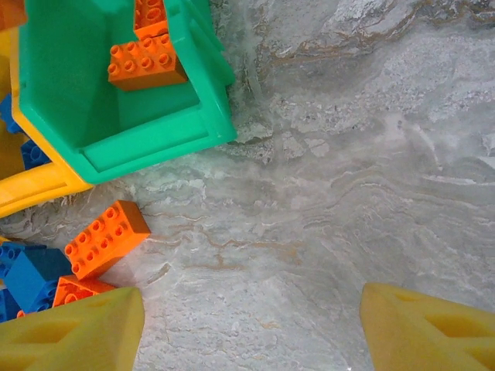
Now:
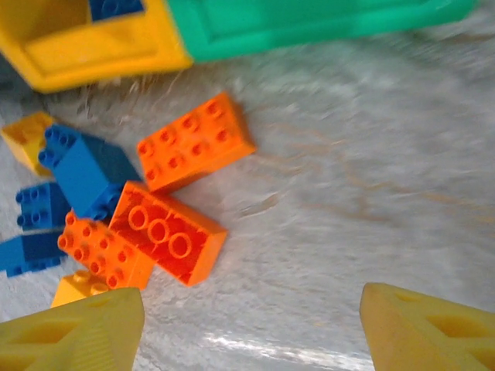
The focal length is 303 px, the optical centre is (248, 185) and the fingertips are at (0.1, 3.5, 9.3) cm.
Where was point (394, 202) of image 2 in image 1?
[238, 253]
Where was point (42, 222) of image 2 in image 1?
out of view
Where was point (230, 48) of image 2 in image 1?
[113, 173]
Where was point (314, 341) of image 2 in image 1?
[210, 367]
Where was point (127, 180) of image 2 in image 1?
[60, 275]
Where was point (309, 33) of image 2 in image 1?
[155, 159]
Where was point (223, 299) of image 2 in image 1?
[145, 352]
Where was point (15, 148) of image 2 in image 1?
out of view
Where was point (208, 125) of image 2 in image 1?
[109, 225]
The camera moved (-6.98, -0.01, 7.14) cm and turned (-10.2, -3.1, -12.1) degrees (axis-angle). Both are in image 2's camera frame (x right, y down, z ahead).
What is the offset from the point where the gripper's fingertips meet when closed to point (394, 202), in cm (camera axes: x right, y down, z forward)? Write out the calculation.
In image 1: (238, 253)
Lens distortion: small
Corrected for the turn = (238, 253) rotated by (10.2, 3.1, 12.1) degrees = (246, 196)
Parallax in x = 246 − 394 = -148 px
Pixels from centre = 246 − 248 = -2 px
Depth = (focal length × move right − pixels from centre × move ahead) ÷ parallax = (303 × (-6.98) − (-2) × 7.14) ÷ (-148) = (-2114.94 − (-14.28)) ÷ (-148) = -2100.66 ÷ (-148) = 14.2 cm
Right of the camera = (x − centre x) × depth ÷ focal length = (394 − 248) × 14.2 ÷ 303 = 6.8 cm
Down from the camera = (y − centre y) × depth ÷ focal length = (202 − 185) × 14.2 ÷ 303 = 0.8 cm
From the fingertips = (right, down, depth) − fingertips = (6.8, 0.8, 14.2) − (0.1, 3.5, 9.3) = (6.7, -2.7, 4.9) cm
Is that point where the fingertips would close? no
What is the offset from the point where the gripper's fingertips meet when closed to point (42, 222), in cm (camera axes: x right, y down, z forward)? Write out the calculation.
In image 1: out of view, so can't triangulate
Depth by eye ≈ 20.5 cm
Right of the camera ≈ -14.1 cm
Down from the camera ≈ 2.5 cm
From the fingertips = (right, down, depth) − fingertips = (-14.1, 2.5, 20.5) − (0.1, 3.5, 9.3) = (-14.2, -1.0, 11.2) cm
Is that point where the fingertips would close? no
